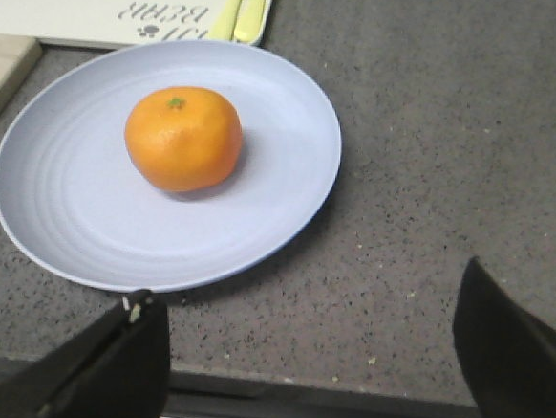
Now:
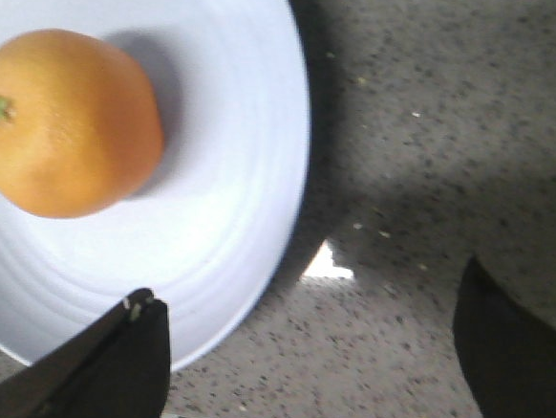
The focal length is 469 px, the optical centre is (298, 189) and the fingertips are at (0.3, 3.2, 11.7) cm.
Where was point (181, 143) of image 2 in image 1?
[239, 178]
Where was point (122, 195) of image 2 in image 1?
[203, 180]
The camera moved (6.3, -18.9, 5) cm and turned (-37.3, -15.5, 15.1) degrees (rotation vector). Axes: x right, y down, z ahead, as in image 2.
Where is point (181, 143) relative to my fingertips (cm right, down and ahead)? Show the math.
Same point in image 1: (239, 178)
Lens distortion: small
With the camera's turn undone = (239, 178) rotated by (37.3, 15.5, -15.1) degrees = (321, -181)
Disparity in y = -181 - 143 = -324 px
Pixels from centre = -181 - 189 = -370 px
Depth = (focal length * move down - pixels from centre * move ahead) / disparity = (469 * (-18.9) - (-370) * 5) / (-324) = (-8864.1 - (-1850)) / (-324) = -7014.1 / (-324) = 21.6 cm
Right of the camera = (x - centre x) * depth / focal length = (181 - 298) * 21.6 / 469 = -5.4 cm
Down from the camera = (y - centre y) * depth / focal length = (143 - 189) * 21.6 / 469 = -2.1 cm
From the fingertips = (right, down, depth) - fingertips = (-5.4, -2.1, 21.6) - (0.3, 3.2, 11.7) = (-5.7, -5.3, 9.9) cm
Between the fingers? no
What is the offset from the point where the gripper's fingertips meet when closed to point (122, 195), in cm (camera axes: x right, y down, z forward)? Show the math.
Same point in image 1: (203, 180)
Lens distortion: small
With the camera's turn undone = (203, 180) rotated by (37.3, 15.5, -15.1) degrees = (280, -160)
Disparity in y = -160 - 195 = -355 px
Pixels from centre = -160 - 189 = -349 px
Depth = (focal length * move down - pixels from centre * move ahead) / disparity = (469 * (-18.9) - (-349) * 5) / (-355) = (-8864.1 - (-1745)) / (-355) = -7119.1 / (-355) = 20.1 cm
Right of the camera = (x - centre x) * depth / focal length = (122 - 298) * 20.1 / 469 = -7.5 cm
Down from the camera = (y - centre y) * depth / focal length = (195 - 189) * 20.1 / 469 = 0.3 cm
From the fingertips = (right, down, depth) - fingertips = (-7.5, 0.3, 20.1) - (0.3, 3.2, 11.7) = (-7.8, -2.9, 8.4) cm
Between the fingers? no
